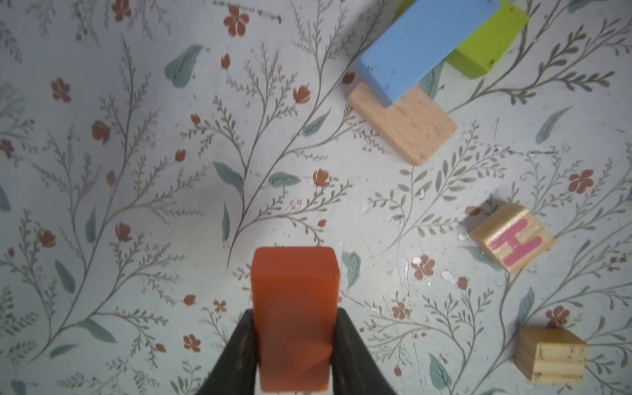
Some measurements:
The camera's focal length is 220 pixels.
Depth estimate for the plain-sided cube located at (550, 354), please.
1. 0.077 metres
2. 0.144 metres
2

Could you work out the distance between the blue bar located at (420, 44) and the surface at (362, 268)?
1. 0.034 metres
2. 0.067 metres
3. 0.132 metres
3

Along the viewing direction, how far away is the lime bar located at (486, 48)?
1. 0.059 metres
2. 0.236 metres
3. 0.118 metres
3

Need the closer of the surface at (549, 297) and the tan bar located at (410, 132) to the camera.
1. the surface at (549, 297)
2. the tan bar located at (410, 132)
2

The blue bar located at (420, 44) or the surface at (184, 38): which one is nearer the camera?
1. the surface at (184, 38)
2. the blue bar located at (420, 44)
2

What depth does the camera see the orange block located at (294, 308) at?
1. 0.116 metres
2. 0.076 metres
2

